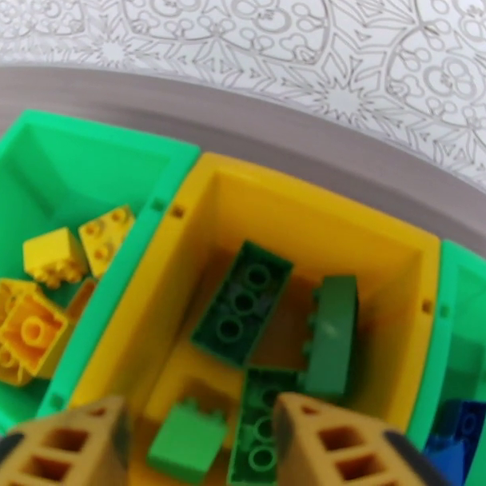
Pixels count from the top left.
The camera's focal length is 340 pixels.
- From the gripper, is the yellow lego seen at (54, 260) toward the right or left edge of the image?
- Left
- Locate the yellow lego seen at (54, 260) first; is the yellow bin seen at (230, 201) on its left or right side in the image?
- Right
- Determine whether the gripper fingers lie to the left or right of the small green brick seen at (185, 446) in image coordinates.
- Right
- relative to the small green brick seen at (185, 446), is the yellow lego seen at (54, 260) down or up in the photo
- Up
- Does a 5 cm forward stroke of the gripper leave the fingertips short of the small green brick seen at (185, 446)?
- No
